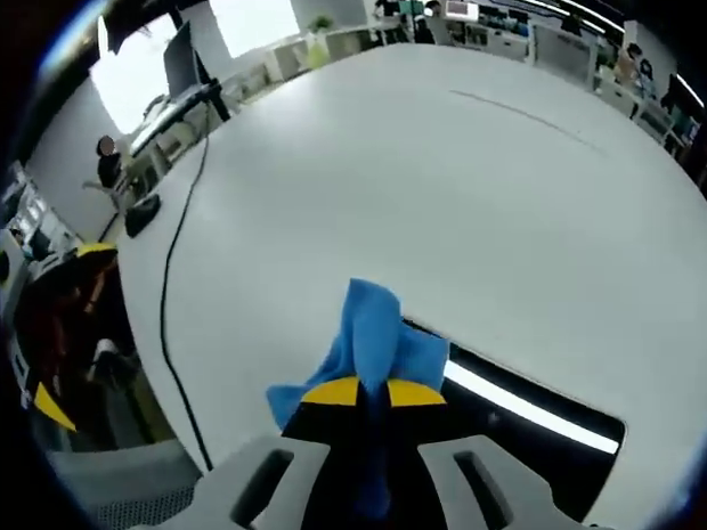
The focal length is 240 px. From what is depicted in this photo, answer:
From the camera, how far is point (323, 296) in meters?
0.165

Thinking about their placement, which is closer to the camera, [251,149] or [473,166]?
[473,166]

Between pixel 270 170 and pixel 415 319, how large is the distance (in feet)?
0.776

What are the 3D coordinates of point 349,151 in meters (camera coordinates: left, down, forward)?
(0.005, -0.128, 0.250)

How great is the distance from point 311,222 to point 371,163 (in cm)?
9.0

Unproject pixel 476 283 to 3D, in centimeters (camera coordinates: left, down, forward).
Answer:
(-8.2, 1.2, 14.6)

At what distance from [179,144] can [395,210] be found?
4.189 meters

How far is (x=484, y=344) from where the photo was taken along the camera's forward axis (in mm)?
125

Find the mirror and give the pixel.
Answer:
(520,420)

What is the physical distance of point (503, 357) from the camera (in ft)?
0.388

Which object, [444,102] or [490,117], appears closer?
[490,117]

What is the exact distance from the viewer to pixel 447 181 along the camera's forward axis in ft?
0.649

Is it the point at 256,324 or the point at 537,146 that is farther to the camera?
the point at 537,146

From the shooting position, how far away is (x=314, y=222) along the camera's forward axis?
20.2cm

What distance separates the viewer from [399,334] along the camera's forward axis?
0.378ft

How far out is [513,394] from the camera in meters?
0.103

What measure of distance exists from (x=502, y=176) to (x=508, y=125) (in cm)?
13.2

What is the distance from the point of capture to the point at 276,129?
1.091ft
